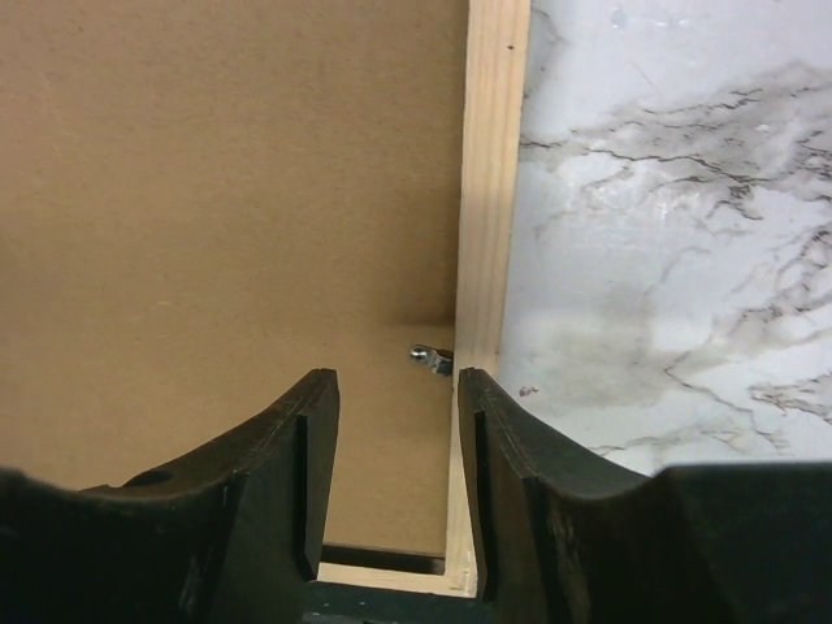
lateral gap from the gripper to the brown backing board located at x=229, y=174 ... 6 centimeters to the left
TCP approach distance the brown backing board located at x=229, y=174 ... 6 centimeters
